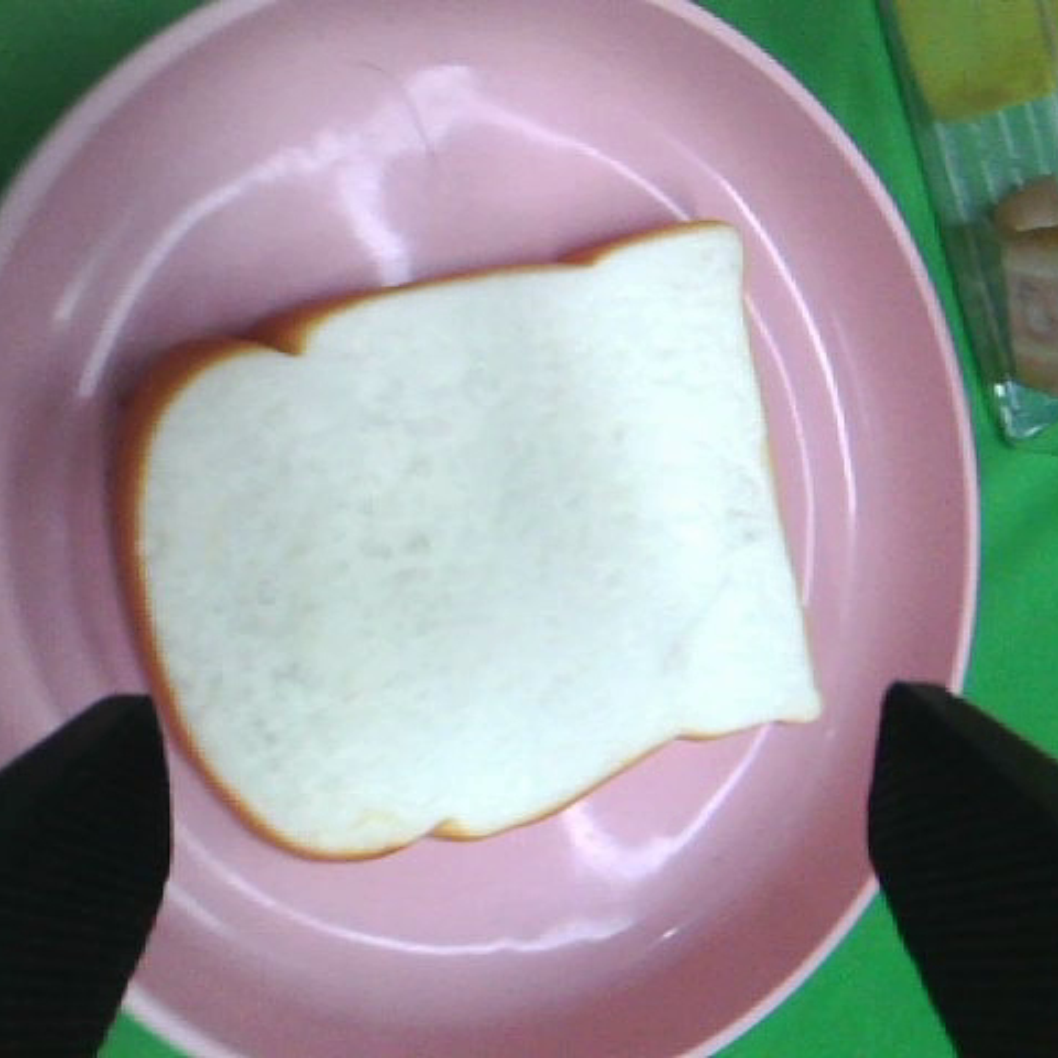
estimated width of the bread near <457, 549> - 12.7cm
